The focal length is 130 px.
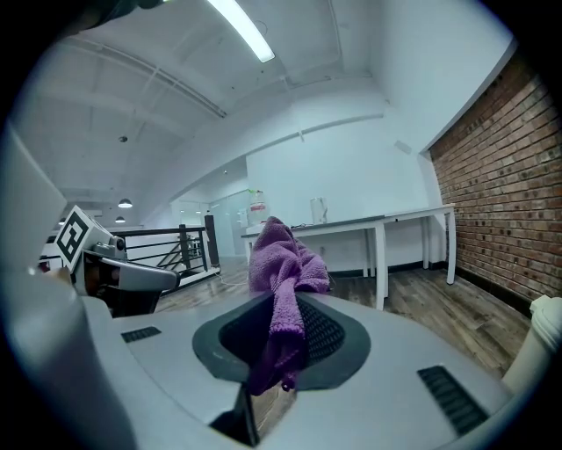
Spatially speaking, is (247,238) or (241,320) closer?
(241,320)

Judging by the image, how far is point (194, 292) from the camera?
64.43 inches

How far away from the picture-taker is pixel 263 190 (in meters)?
1.990

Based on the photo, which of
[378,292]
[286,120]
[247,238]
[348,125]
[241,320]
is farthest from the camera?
[286,120]

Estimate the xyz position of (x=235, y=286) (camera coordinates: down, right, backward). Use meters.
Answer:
(0.918, -0.749, -1.853)

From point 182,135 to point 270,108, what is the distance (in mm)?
2506

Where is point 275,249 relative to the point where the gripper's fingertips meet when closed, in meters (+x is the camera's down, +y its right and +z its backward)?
(-0.030, -0.002, -0.021)

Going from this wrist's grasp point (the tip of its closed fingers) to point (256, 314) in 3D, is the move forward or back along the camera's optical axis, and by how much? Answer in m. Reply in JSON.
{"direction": "back", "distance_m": 0.028}

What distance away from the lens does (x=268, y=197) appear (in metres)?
1.959

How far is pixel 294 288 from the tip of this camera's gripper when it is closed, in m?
0.015

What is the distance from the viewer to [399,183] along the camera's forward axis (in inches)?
49.90

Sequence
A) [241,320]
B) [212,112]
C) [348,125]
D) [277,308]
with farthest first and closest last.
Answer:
[212,112]
[348,125]
[277,308]
[241,320]

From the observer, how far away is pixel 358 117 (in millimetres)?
1385

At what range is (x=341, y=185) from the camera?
1556 millimetres

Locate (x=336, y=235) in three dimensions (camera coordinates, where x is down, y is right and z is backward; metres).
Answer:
(0.117, 0.658, -1.616)

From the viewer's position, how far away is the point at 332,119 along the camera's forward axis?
5.011ft

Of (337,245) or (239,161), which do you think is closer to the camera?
(337,245)

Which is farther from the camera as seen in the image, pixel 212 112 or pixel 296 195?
pixel 212 112

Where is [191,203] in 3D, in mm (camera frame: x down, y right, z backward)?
(-741, -3071, -3824)

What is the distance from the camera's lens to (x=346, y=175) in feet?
4.998

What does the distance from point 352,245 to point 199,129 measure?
13.483 ft

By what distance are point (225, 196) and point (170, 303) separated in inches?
116.52

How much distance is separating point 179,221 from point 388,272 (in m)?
5.175

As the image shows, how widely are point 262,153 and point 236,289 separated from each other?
7.002 feet

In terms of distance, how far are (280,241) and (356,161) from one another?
1814 millimetres

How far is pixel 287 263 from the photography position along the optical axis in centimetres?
11.4

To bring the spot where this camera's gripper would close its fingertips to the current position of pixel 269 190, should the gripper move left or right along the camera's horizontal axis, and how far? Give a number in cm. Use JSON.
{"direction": "left", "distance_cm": 23.0}
